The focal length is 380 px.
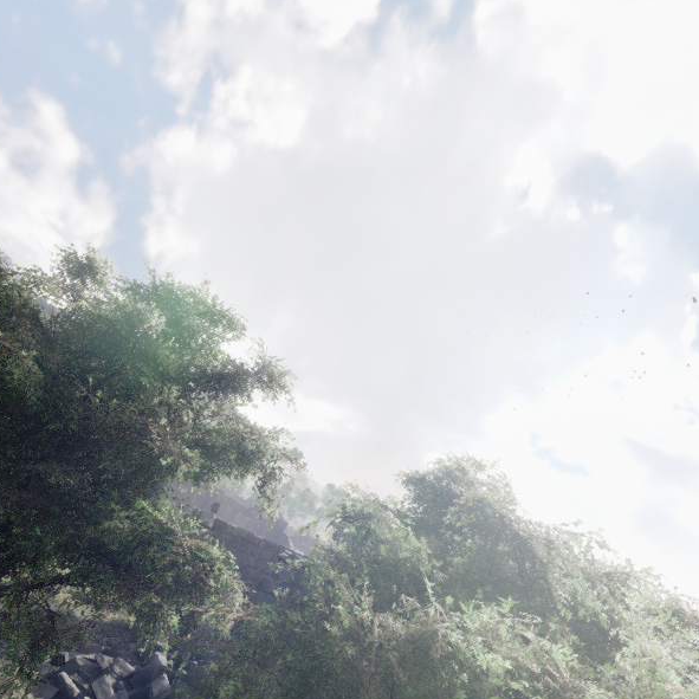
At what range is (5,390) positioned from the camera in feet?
19.9

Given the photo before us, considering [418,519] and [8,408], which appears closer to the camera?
[8,408]

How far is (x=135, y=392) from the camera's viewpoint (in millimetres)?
7266

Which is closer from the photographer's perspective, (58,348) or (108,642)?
(58,348)

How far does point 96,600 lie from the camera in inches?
253

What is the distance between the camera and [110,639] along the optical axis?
12.0 metres

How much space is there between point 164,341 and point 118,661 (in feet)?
32.0

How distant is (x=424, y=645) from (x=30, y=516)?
542cm

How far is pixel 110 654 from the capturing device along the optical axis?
10.6m

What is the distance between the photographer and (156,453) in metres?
5.53

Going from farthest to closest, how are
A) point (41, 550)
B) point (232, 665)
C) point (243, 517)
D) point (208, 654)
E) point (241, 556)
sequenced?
point (243, 517) → point (241, 556) → point (208, 654) → point (41, 550) → point (232, 665)

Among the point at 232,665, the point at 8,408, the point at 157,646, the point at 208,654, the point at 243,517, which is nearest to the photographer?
the point at 232,665

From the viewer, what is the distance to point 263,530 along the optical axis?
54442 mm

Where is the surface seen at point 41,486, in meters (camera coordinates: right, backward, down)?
(-4.81, -5.78, 2.15)

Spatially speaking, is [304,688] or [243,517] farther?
[243,517]

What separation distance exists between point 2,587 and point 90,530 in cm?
316

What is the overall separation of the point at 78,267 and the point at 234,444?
5.80 metres

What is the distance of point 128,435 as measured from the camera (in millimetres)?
5504

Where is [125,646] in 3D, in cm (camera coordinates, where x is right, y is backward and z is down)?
(-732, -1207, 973)

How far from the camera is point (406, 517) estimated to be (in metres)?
8.57

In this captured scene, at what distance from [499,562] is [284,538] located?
55.4 m

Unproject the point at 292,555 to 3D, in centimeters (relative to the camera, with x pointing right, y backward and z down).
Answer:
(-181, -1186, 655)

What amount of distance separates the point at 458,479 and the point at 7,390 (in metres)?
7.73
